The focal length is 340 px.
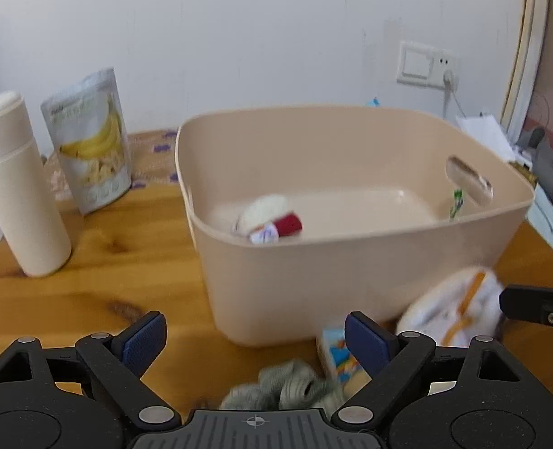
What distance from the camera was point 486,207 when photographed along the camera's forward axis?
301mm

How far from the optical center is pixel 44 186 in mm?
254

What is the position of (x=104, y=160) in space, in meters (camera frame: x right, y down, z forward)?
(-0.203, -0.078, 0.361)

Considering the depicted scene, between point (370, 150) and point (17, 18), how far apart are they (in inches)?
23.42

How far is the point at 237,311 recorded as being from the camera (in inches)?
8.08

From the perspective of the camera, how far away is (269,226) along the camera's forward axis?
0.295 meters

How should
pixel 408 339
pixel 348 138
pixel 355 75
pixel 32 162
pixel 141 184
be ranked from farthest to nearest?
pixel 355 75 → pixel 141 184 → pixel 348 138 → pixel 32 162 → pixel 408 339

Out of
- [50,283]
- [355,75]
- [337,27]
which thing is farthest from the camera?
[355,75]

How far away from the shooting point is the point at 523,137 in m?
0.617

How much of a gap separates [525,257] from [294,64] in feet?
1.589

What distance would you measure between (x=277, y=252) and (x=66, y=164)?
0.960ft

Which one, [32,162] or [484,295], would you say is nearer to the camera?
[484,295]

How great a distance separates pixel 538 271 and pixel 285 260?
14.24 inches

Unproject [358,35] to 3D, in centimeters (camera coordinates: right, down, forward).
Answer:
(15.8, -35.4, 55.1)

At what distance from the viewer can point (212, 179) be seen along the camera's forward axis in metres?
0.344

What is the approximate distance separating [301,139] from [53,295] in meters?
0.298

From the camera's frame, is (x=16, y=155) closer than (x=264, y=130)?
Yes

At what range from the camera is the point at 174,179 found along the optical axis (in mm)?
432

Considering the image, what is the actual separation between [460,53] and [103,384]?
83.5 cm

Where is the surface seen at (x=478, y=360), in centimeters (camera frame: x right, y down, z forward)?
(5.6, 3.6, 7.5)

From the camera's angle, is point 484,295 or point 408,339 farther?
point 484,295

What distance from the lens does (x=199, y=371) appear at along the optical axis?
226 millimetres

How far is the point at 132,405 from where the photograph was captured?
0.197 ft
